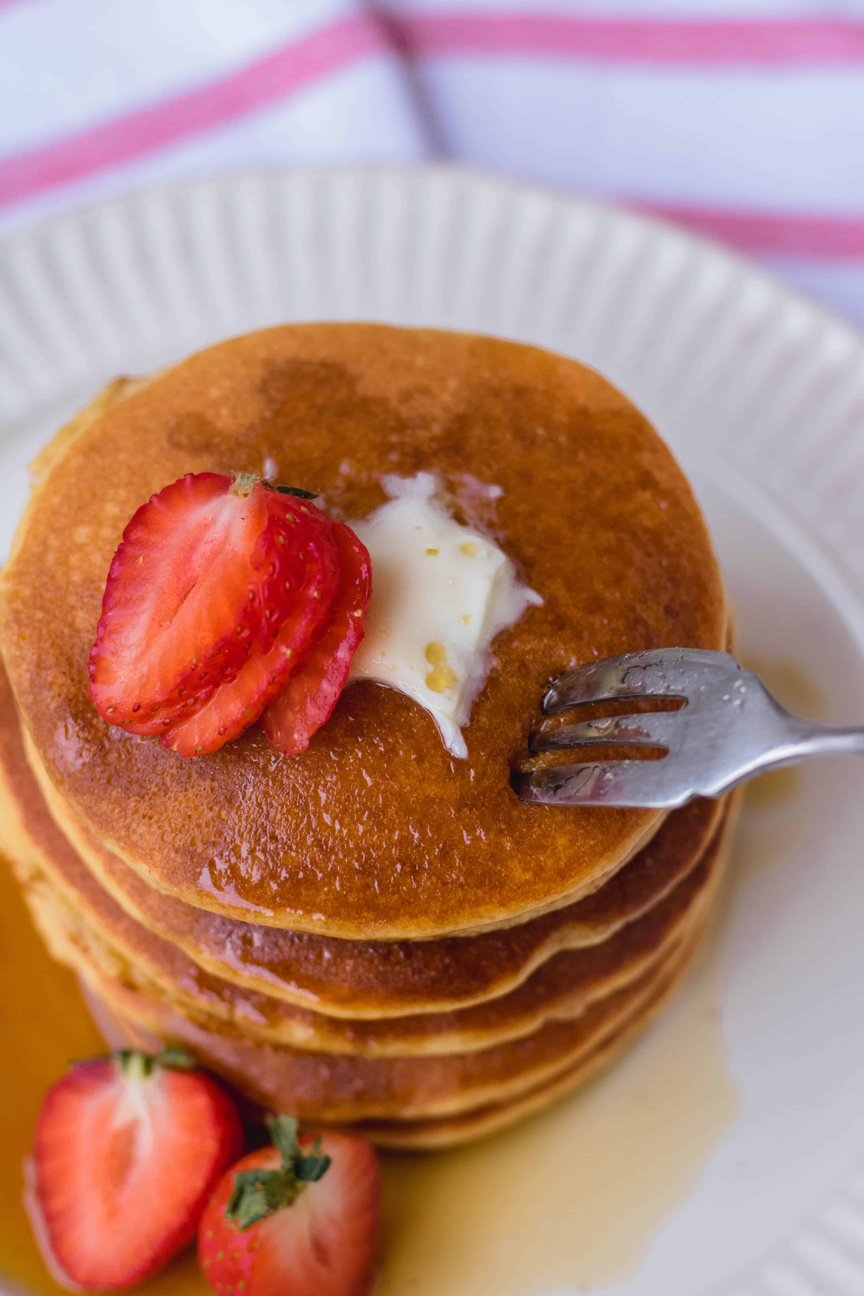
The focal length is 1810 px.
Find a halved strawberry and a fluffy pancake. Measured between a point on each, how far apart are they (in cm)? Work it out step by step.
Halved strawberry: at (209, 608), depth ≈ 23.8 cm
Fluffy pancake: at (385, 1034), depth ≈ 27.5 cm
Gap in the image plane ≈ 6.8 cm
Depth gap = 27.5 - 23.8 = 3.7 cm
Total distance = √(gap in the image plane² + depth gap²) = √(6.8² + 3.7²) = 7.7 cm
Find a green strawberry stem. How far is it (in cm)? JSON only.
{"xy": [276, 1182], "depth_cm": 26.4}
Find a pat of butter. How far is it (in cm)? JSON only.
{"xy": [434, 603], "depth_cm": 25.5}
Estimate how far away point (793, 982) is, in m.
0.306
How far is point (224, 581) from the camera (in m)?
0.238
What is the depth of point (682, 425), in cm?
36.1
